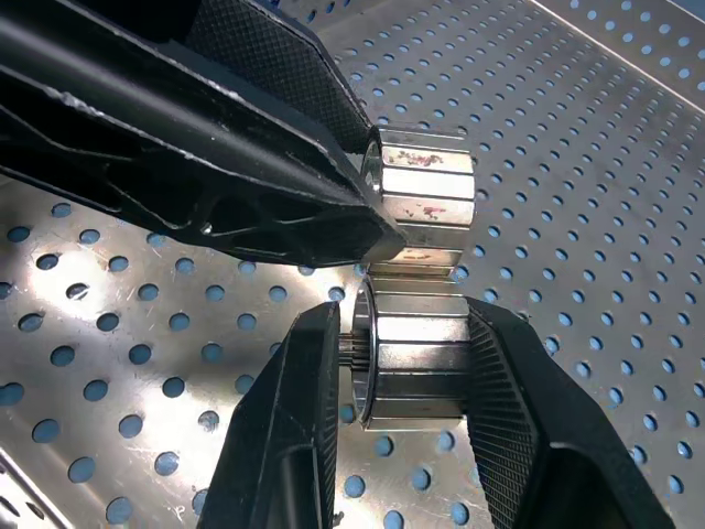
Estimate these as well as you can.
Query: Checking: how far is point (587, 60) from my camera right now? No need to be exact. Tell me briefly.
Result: I'd estimate 12 inches.
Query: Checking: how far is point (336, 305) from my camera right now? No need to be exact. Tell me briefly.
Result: I'd estimate 4 inches.
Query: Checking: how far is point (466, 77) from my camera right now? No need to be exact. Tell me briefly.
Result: I'd estimate 10 inches.
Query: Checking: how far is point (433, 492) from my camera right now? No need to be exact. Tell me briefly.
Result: I'd estimate 5 inches.
